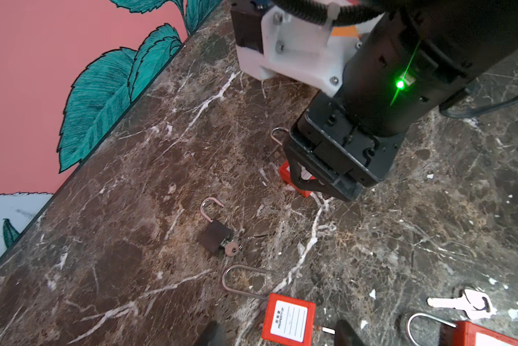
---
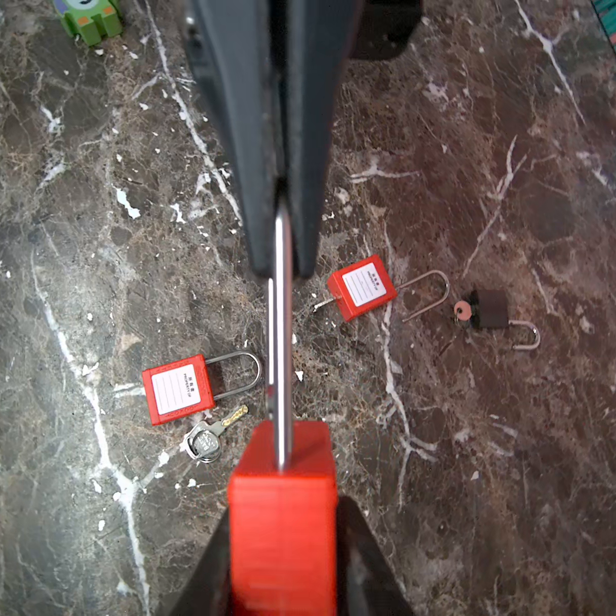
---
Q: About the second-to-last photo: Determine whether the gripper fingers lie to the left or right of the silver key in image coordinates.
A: left
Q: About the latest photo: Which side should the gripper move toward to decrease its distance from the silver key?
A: left
